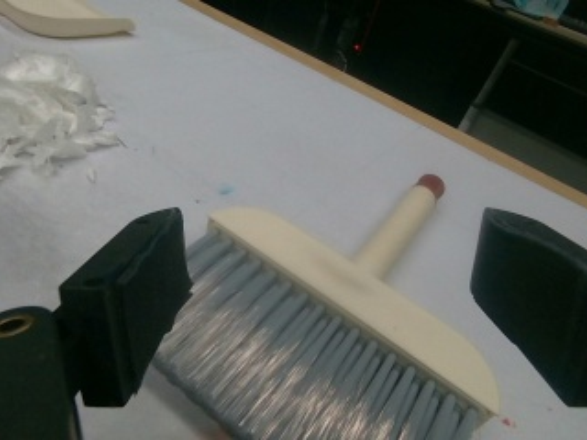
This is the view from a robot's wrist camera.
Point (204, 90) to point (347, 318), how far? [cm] Roughly 26.8 cm in a straight line.
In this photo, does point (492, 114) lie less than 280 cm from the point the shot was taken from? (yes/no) yes
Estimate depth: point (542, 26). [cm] 94.5 cm or so.
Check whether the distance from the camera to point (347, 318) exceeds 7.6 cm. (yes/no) yes
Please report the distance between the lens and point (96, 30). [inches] Depth: 15.5 in.
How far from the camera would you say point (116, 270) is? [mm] I'd estimate 69 mm.
